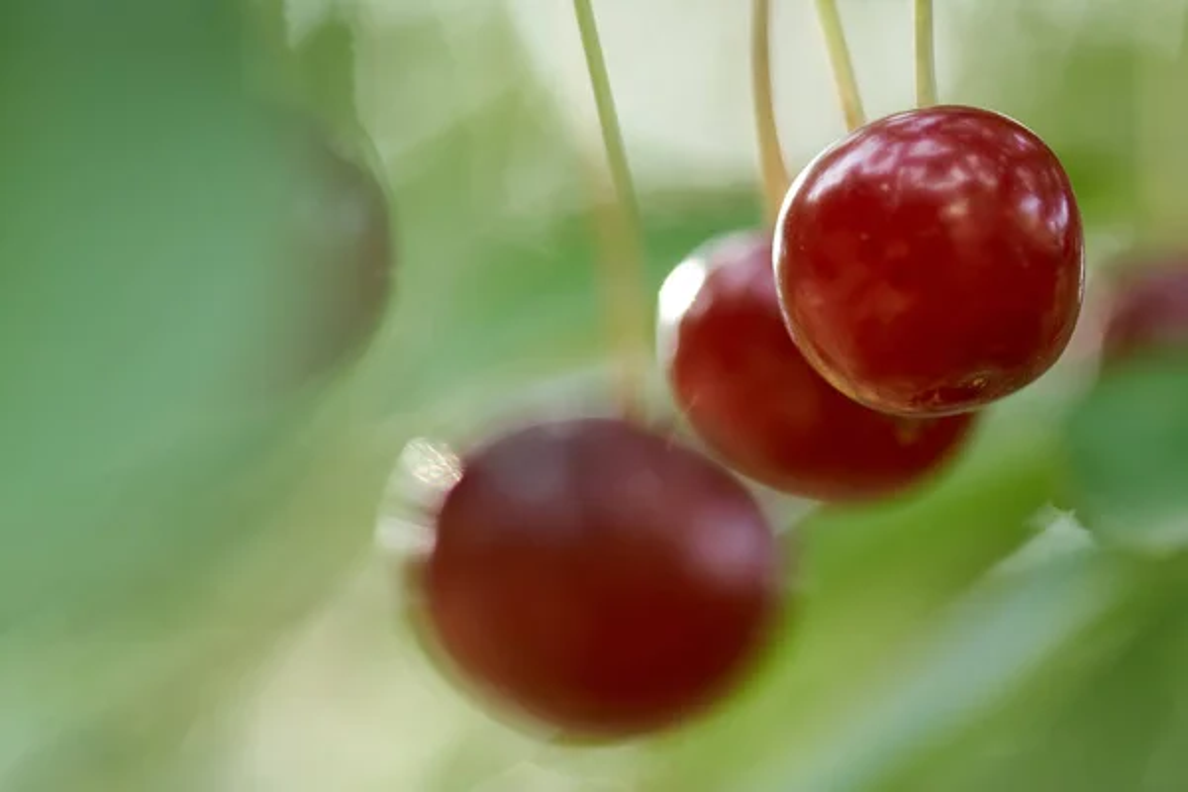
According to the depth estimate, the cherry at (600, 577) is 13.9 centimeters from the camera.
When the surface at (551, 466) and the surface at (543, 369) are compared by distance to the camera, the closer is the surface at (551, 466).
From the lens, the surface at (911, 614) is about 16.5 centimeters away.
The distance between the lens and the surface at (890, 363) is 10.5 centimeters.
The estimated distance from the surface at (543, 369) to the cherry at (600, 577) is 3.4 centimeters.
